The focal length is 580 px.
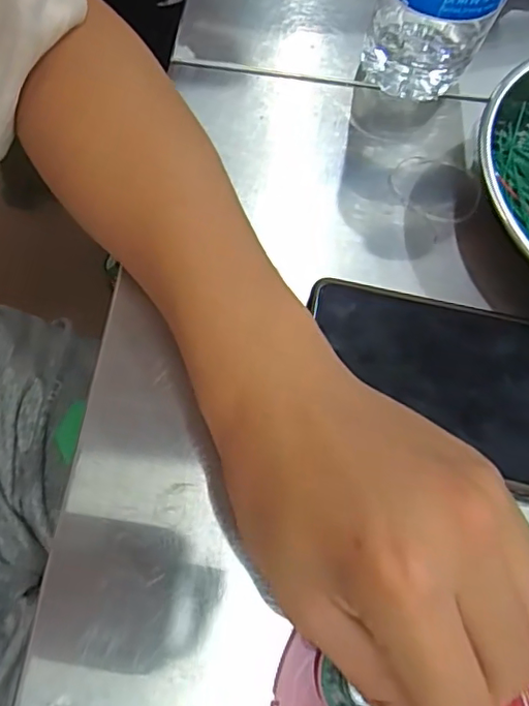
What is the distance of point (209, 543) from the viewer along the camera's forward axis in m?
0.52

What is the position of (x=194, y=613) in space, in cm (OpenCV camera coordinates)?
(-6.1, 19.7, 50.3)

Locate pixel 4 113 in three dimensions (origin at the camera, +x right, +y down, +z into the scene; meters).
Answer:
(-0.132, -0.123, 0.261)

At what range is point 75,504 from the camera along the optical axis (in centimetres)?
52.5

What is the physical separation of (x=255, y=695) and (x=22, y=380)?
28.4 cm

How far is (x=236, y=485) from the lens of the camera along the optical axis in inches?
8.48

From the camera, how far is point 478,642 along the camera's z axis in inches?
7.07

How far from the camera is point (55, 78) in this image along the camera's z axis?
255mm

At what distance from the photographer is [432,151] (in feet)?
1.24

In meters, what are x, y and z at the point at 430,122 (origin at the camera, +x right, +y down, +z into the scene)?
(0.104, -0.153, 0.362)

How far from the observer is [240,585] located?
1.661ft

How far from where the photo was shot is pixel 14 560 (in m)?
0.37

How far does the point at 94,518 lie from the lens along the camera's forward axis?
0.52 m
